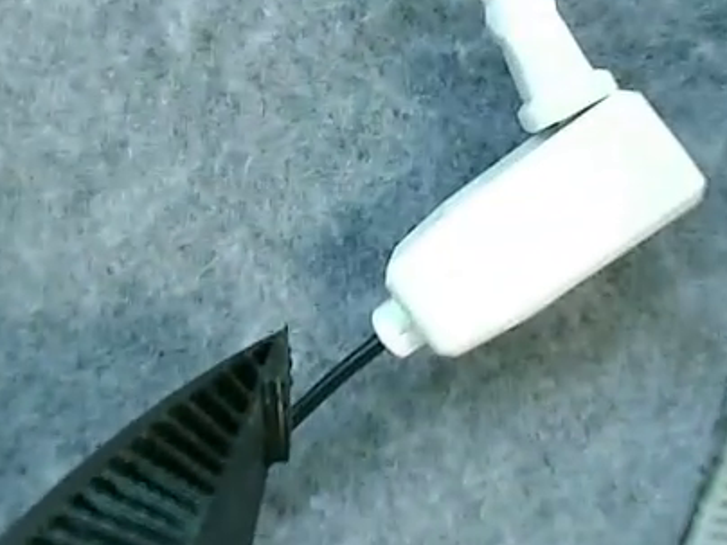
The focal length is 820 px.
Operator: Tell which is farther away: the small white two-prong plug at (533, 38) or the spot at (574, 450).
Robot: The spot at (574, 450).
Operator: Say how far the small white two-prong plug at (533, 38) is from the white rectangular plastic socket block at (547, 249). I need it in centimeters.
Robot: Roughly 3.8 centimeters.
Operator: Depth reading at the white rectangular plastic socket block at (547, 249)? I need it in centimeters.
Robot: Roughly 15.1 centimeters.
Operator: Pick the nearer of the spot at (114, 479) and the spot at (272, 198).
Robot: The spot at (114, 479).
